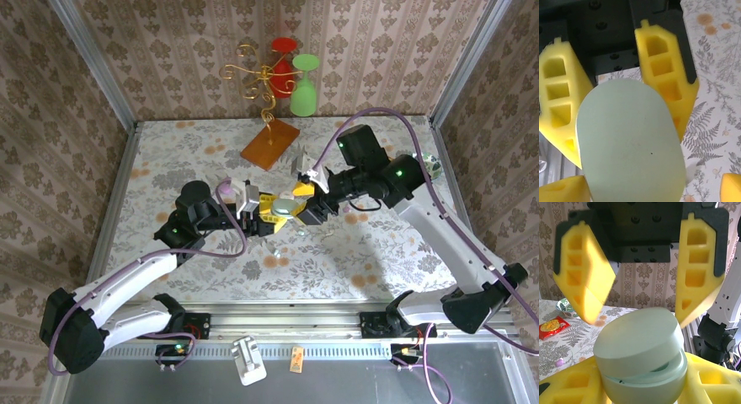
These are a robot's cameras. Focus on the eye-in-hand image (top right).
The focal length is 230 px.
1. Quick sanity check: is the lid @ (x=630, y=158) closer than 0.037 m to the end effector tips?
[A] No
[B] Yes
B
